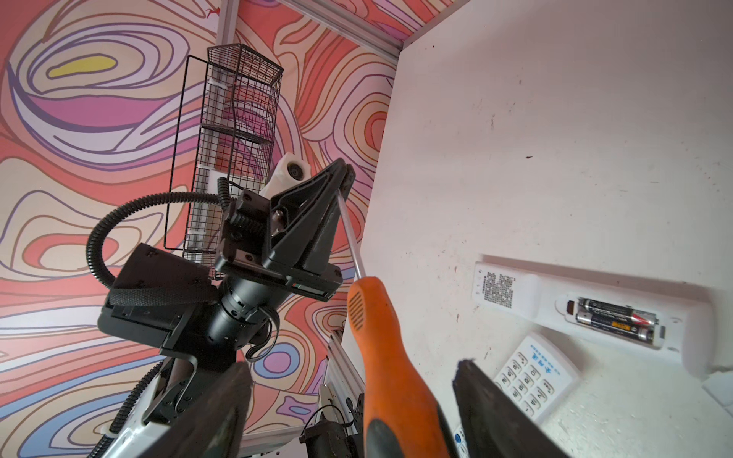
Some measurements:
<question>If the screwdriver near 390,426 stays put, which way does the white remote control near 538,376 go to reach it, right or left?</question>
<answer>left</answer>
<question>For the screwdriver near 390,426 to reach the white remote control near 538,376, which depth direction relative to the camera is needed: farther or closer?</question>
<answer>farther</answer>
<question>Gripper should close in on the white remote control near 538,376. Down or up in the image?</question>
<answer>down</answer>
